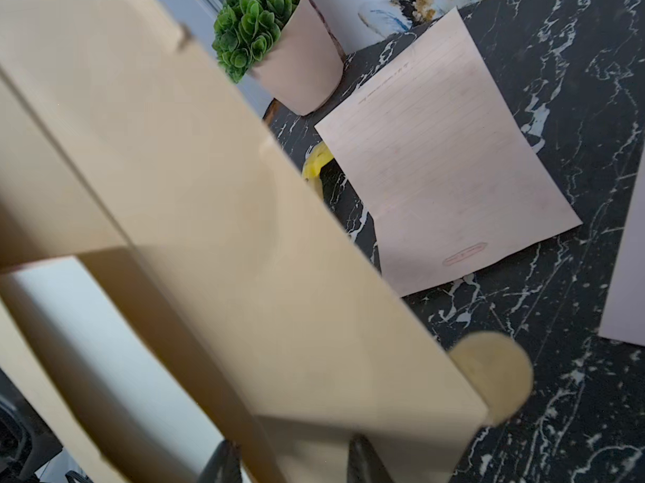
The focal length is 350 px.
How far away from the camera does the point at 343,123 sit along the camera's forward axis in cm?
33.7

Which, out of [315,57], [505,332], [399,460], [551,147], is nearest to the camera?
[399,460]

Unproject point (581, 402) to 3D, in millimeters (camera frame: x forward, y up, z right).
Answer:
(192, -78, 133)

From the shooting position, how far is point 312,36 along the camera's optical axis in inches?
20.39

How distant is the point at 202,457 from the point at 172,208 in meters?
0.07

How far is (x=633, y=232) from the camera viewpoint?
216mm

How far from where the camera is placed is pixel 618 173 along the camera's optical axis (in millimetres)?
239

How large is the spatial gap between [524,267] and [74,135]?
0.853 feet

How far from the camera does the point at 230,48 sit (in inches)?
19.91

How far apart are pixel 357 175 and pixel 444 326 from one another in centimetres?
15.9

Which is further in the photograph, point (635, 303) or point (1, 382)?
point (635, 303)

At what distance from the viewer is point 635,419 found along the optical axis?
17.7cm

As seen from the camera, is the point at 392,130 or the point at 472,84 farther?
the point at 392,130

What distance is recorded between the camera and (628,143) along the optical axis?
24.5cm

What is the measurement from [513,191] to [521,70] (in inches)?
5.00

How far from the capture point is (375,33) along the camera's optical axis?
0.58m

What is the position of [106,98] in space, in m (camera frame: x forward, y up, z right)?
(0.055, 0.022, -0.035)
